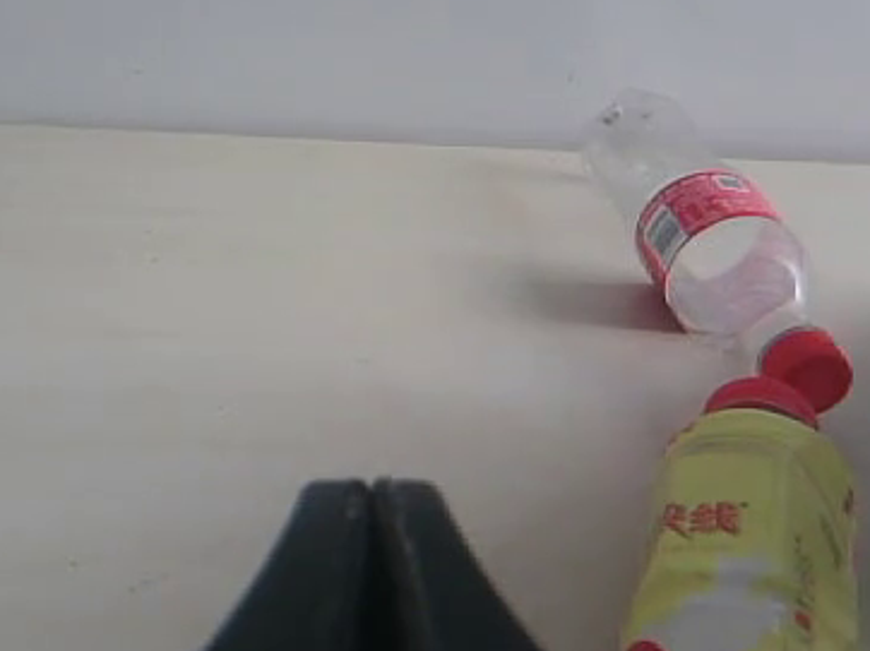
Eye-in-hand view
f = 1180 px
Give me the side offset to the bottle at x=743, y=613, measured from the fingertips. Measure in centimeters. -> 9.6 to the right
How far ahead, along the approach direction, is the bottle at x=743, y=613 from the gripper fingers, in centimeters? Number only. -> 15.7
